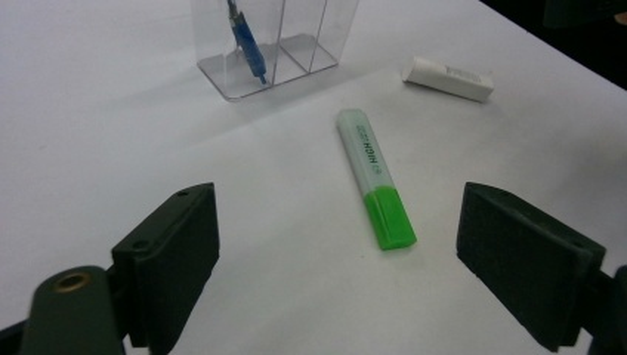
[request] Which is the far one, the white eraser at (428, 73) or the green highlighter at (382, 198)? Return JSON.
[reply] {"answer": "white eraser"}
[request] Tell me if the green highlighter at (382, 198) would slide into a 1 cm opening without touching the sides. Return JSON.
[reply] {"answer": false}
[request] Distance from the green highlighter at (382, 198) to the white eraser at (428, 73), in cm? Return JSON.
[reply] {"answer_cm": 16.2}
